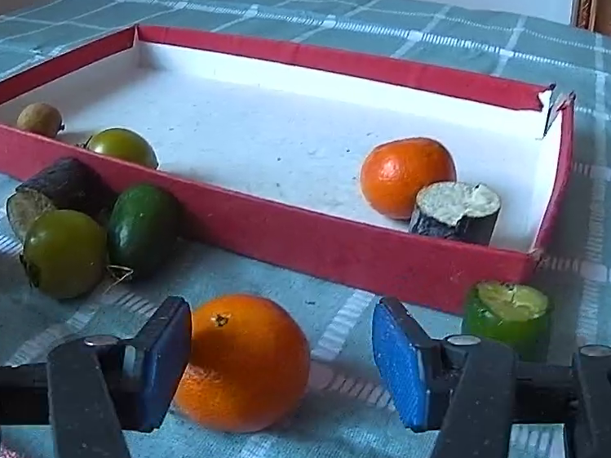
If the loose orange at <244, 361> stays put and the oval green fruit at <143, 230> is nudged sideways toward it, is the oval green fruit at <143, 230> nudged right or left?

right

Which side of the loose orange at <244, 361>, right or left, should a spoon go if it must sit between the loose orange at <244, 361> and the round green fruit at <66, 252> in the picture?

left

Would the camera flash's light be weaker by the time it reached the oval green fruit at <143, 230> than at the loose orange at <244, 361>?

yes

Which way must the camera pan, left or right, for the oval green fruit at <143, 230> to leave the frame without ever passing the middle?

right

